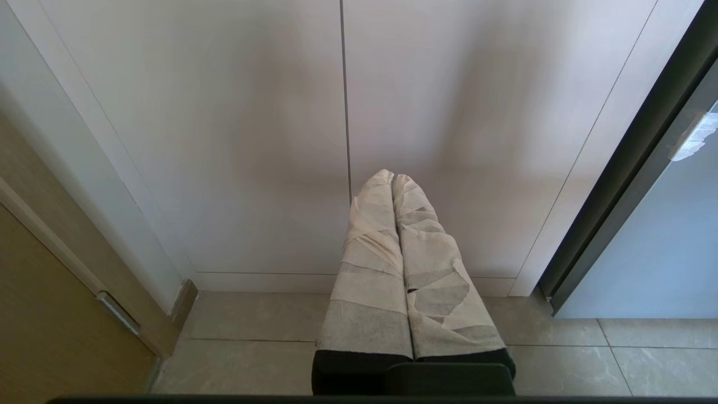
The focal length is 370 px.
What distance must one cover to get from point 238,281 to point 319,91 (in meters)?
0.676

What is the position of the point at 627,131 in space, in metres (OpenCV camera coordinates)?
(0.536, -0.149, 0.733)

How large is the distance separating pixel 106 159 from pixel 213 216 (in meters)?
0.244

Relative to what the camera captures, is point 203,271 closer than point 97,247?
No

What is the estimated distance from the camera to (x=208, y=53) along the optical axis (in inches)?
23.51

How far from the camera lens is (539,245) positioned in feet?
3.093

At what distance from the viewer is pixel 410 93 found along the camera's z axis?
0.646 m

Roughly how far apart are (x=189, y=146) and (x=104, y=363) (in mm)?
482

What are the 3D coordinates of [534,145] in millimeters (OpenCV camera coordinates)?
(344, -119, 721)

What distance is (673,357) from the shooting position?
3.202ft

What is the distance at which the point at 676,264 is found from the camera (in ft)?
2.811

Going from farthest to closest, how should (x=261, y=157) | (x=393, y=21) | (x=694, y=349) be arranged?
1. (x=694, y=349)
2. (x=261, y=157)
3. (x=393, y=21)

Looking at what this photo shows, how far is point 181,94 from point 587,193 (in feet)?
2.772

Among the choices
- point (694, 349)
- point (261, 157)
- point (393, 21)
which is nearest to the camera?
point (393, 21)

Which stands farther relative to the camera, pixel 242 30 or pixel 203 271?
pixel 203 271

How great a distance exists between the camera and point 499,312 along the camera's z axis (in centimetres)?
107.7

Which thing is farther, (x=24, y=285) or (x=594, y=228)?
(x=594, y=228)

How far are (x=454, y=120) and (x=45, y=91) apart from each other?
2.248 feet

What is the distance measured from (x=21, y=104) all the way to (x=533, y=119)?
0.832 metres

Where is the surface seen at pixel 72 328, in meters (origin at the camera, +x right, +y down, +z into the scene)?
(-0.520, 0.223, 0.675)

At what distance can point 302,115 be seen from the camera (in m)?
0.681

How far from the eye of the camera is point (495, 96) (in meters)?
0.649

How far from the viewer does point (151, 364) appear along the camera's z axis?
93.2 centimetres
